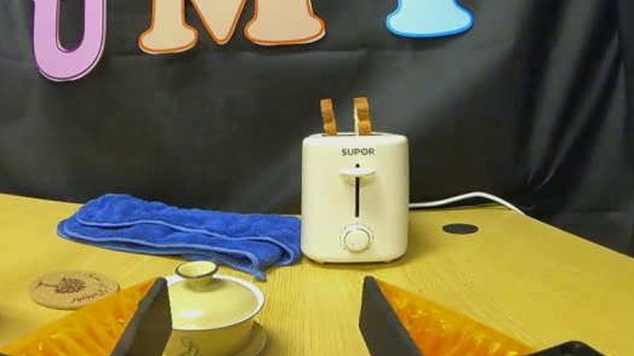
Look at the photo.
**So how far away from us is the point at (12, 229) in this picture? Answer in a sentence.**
Along the camera's viewing axis, the point at (12, 229) is 50.4 cm out.

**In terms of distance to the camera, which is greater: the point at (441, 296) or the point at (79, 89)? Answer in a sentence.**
Out of the point at (441, 296) and the point at (79, 89), the one further from the camera is the point at (79, 89).

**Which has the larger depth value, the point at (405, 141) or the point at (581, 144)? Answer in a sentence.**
Checking the point at (405, 141) against the point at (581, 144), the farther from the camera turns out to be the point at (581, 144).

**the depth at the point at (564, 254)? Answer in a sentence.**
The z-distance from the camera to the point at (564, 254) is 43.0 cm.

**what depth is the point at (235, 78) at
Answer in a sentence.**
The camera is separated from the point at (235, 78) by 72.6 cm.

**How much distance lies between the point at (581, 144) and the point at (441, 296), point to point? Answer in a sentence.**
The distance of the point at (581, 144) from the point at (441, 296) is about 52.3 cm.

